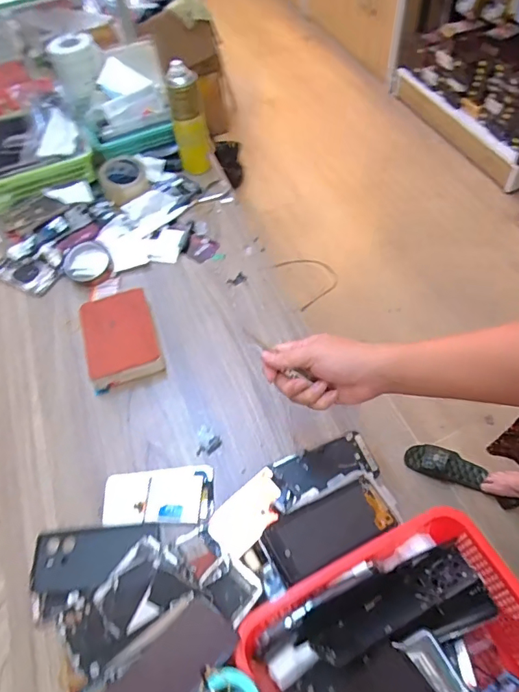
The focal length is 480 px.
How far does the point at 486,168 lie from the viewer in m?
2.04

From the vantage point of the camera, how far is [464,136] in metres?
2.13

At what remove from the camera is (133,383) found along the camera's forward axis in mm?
775

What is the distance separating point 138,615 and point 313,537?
0.22 meters

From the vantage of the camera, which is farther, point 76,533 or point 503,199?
point 503,199

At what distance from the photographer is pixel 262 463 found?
2.265 ft

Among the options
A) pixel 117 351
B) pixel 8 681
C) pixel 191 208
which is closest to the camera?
pixel 8 681

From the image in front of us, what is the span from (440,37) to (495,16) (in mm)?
266

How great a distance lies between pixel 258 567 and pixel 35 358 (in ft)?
1.71

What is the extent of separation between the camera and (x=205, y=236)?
3.155ft

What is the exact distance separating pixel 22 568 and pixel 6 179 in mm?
771

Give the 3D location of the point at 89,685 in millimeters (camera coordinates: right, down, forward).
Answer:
(-183, 366, 513)

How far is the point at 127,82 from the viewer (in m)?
1.08

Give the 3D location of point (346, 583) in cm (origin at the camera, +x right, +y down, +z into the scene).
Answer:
(9.4, 25.7, 51.5)

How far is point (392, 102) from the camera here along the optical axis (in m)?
2.48

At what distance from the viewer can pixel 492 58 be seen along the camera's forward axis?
1936mm

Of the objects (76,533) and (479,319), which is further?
(479,319)

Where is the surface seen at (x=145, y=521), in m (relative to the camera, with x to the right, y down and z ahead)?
(-0.155, 0.239, 0.648)

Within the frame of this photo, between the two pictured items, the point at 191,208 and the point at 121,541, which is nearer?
the point at 121,541

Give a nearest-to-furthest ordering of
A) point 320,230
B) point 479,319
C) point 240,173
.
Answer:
point 479,319, point 320,230, point 240,173

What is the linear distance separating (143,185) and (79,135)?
0.20 m

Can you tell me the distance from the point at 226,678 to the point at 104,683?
0.474 feet

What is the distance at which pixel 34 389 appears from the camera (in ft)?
2.59
